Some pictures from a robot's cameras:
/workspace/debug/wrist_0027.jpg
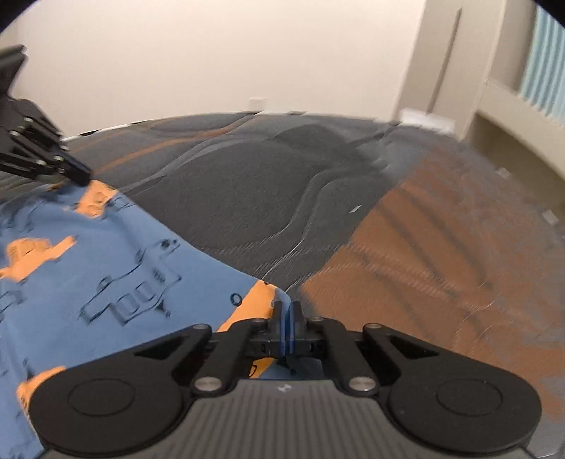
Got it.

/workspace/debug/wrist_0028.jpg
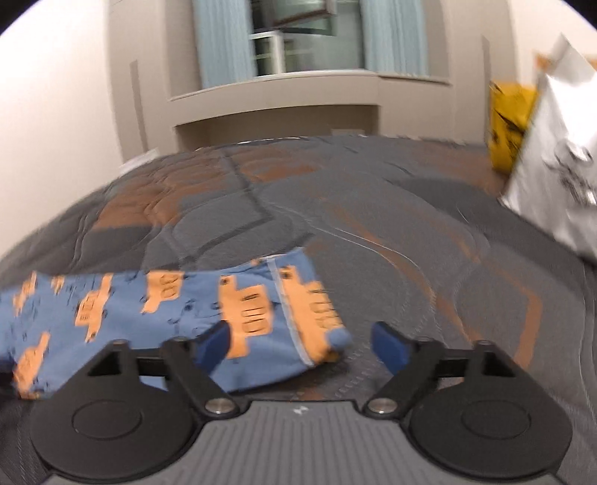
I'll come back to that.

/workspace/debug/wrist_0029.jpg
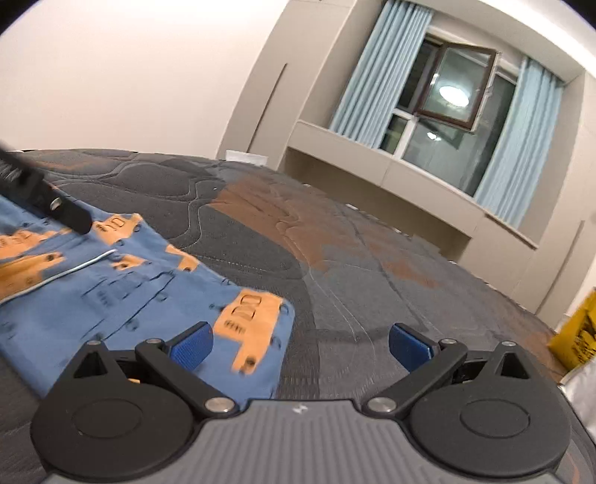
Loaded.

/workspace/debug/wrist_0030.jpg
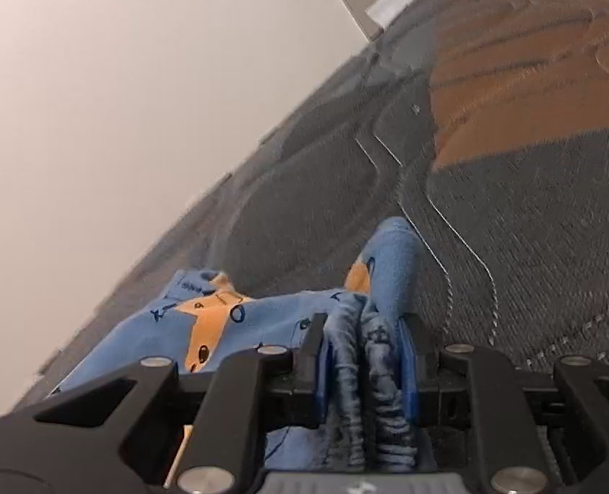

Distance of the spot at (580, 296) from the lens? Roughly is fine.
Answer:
192mm.
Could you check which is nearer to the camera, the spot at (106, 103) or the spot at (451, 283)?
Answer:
The spot at (451, 283).
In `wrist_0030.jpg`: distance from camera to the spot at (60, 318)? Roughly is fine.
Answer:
1319mm.
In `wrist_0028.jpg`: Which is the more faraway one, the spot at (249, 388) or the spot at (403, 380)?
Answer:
The spot at (249, 388).
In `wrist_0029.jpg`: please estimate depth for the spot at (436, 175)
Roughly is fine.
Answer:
2159mm.
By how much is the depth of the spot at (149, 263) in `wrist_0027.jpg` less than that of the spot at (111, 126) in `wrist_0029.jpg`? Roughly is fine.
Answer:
954mm.
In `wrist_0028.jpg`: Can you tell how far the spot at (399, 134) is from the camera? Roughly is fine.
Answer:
1505mm.
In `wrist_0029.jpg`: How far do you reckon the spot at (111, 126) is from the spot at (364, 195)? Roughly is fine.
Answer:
1785mm.
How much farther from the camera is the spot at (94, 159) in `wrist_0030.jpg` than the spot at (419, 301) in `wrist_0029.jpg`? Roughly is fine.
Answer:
896mm.
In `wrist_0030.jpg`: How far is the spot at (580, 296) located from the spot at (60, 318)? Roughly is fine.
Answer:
1374mm.
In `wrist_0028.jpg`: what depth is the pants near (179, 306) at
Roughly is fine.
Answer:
235mm.
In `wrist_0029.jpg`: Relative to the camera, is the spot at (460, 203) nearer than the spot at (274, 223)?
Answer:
Nope.
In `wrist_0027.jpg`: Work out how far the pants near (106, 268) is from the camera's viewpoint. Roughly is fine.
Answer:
152mm.
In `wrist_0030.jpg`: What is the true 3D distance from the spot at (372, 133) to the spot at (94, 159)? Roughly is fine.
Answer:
1107mm.
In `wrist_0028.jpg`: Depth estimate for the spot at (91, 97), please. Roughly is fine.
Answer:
1265mm.
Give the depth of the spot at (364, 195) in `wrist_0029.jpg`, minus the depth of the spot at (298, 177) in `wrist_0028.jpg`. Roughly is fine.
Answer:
1435mm.
